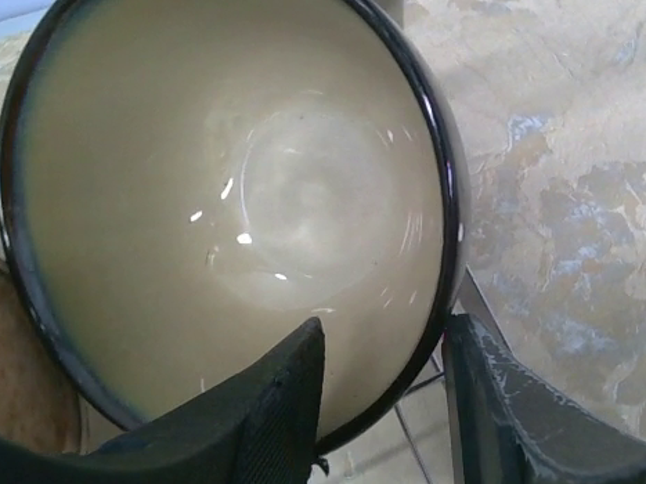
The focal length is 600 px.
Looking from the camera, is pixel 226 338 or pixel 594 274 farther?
pixel 594 274

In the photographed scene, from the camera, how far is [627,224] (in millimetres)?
244

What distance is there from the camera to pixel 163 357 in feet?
0.560

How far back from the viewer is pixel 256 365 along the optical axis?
4.21 inches

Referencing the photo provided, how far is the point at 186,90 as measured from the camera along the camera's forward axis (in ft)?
0.547

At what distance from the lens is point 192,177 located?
0.572ft

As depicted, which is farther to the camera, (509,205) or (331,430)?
(509,205)

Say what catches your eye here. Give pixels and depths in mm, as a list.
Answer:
- cream bowl (233, 162): 172 mm

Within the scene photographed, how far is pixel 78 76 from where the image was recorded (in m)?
0.162

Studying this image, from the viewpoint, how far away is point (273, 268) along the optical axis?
0.561 ft

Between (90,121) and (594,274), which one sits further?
(594,274)

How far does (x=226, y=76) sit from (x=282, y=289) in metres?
0.060

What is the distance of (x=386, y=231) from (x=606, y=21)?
21.1 centimetres

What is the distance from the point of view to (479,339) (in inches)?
4.63

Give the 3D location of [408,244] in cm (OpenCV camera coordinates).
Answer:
(2.2, 0.0, 14.7)

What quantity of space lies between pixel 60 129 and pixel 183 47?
0.038 meters

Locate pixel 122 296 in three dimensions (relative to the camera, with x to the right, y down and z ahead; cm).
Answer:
(-5.3, 1.5, 17.4)

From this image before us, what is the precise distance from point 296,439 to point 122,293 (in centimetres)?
8.3
